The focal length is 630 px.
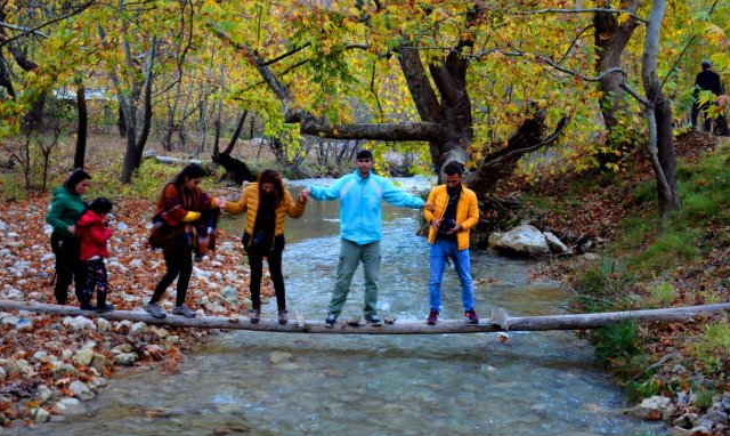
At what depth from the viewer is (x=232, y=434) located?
574 cm

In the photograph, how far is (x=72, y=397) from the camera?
20.4 ft

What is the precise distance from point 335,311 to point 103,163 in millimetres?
21125

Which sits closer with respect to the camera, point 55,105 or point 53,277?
point 53,277

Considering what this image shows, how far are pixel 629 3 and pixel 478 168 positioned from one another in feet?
17.2

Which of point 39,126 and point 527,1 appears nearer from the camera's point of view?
point 527,1

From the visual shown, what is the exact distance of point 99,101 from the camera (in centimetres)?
3495

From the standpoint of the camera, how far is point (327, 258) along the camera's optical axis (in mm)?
15350

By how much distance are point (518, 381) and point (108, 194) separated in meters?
14.7

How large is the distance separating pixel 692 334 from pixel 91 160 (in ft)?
82.4

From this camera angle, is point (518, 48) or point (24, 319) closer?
point (24, 319)

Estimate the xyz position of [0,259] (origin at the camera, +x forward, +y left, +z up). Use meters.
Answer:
(10.41, 6.07, -0.69)

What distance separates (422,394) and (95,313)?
13.9 feet

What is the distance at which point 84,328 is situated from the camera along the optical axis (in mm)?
7802

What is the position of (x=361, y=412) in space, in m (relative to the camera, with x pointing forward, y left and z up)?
(6.44, 0.04, -2.00)

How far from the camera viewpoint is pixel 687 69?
20.9m

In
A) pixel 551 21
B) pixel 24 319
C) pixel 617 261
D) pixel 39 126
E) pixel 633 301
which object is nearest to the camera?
pixel 24 319

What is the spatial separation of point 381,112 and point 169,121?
22.7m

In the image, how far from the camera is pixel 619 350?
7.94 meters

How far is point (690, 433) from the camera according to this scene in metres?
5.55

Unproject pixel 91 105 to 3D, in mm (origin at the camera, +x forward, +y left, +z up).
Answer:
(38045, 16605, 6830)

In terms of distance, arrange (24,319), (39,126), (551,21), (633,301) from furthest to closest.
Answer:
(39,126) → (551,21) → (633,301) → (24,319)

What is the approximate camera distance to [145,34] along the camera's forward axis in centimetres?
1268
